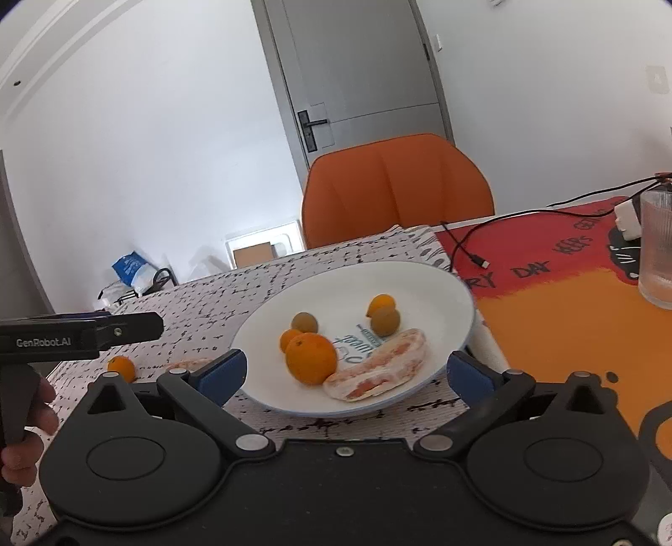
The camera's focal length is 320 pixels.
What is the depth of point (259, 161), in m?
1.582
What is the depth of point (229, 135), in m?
1.517
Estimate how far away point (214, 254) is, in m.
1.799
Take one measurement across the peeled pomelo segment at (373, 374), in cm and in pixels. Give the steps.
Physical span ≈ 7.8 cm
Edges: (333, 398), (427, 343)
Apparent span = √((427 − 333)² + (398 − 343)²) = 109 px
